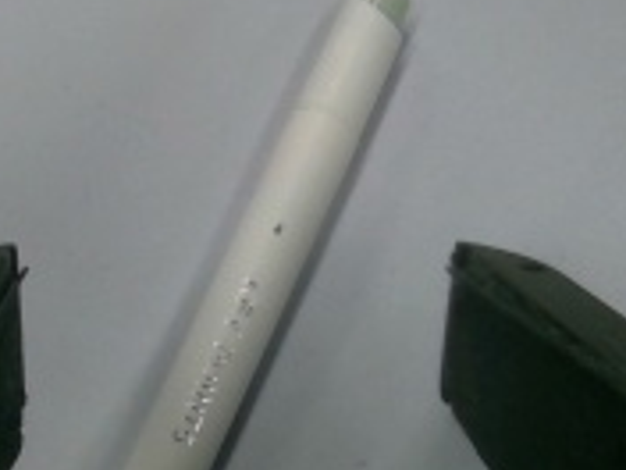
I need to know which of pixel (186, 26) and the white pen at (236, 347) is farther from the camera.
Pixel (186, 26)
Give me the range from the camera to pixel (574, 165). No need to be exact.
14 centimetres
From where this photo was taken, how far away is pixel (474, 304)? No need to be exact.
10 centimetres
